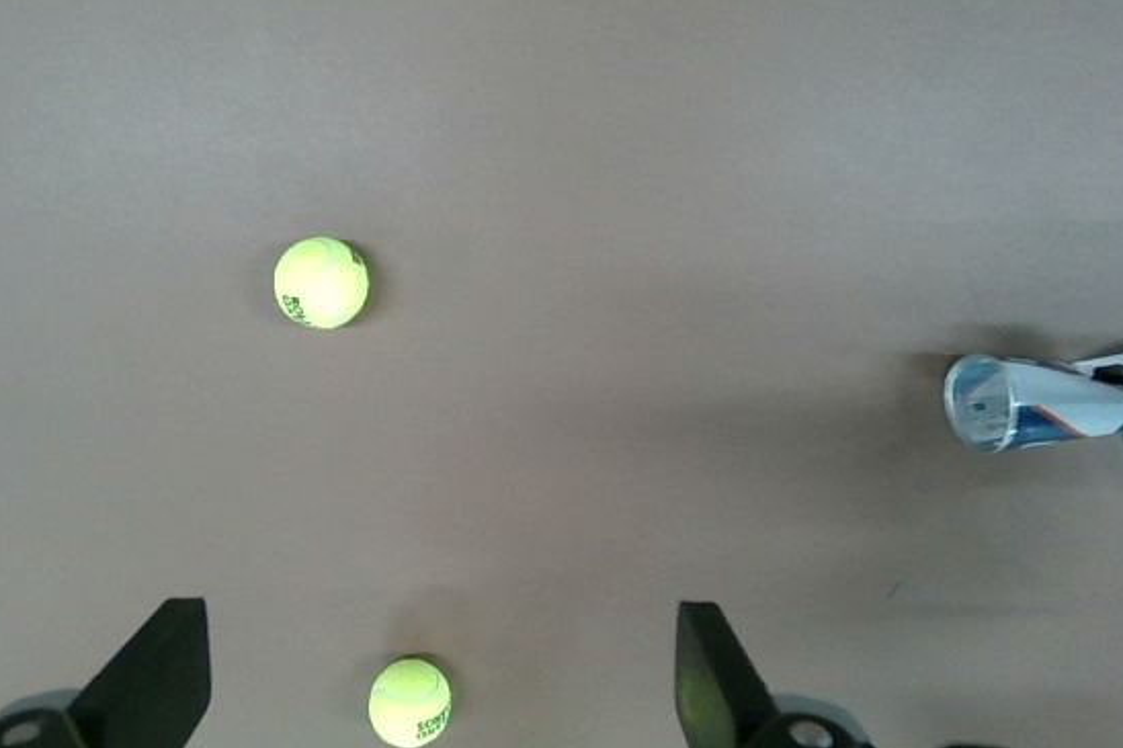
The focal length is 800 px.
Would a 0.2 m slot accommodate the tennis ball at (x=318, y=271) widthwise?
yes
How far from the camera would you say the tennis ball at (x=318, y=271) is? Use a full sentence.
The distance between the camera and the tennis ball at (x=318, y=271) comes out to 0.567 m.
